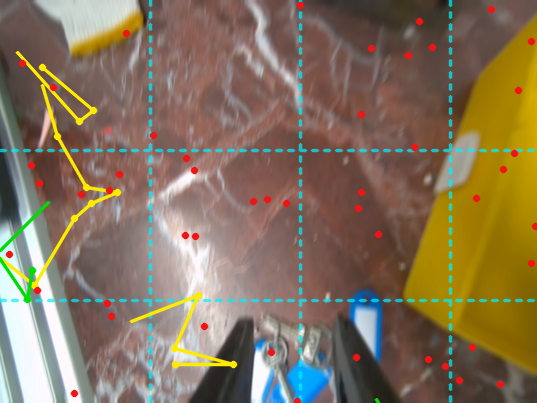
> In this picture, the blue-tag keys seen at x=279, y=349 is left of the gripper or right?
Left.
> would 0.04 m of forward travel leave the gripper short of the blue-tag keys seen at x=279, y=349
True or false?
True.
